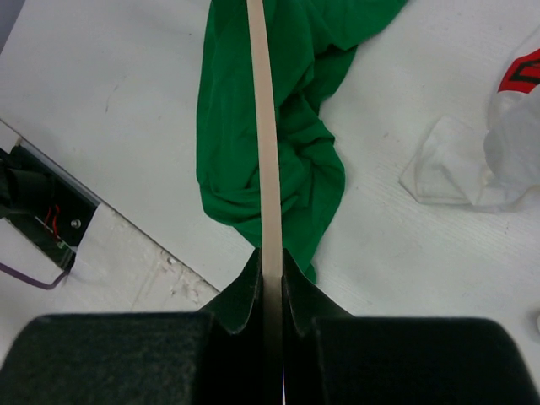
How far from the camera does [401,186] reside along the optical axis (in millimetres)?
368

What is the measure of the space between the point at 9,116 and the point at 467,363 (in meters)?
0.72

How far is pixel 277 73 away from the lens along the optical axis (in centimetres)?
34.8

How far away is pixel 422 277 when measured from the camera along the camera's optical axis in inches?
14.05

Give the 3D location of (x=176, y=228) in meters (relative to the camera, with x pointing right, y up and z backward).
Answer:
(-0.135, -0.028, -0.449)

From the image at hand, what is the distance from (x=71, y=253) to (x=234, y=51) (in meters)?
0.38

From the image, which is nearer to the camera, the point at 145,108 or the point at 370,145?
the point at 370,145

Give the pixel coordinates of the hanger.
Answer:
[260, 126]

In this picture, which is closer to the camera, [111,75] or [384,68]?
[384,68]

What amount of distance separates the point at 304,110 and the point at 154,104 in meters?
0.23

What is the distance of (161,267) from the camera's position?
0.45 m

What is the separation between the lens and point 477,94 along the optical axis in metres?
0.35

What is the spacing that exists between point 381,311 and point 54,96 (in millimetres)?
581

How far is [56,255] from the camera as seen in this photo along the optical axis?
1.648ft

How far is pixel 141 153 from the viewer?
47.2cm

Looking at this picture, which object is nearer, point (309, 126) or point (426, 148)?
point (426, 148)

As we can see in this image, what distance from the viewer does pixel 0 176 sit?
1.353 feet

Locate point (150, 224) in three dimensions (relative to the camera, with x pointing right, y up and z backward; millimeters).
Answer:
(-176, -24, -461)
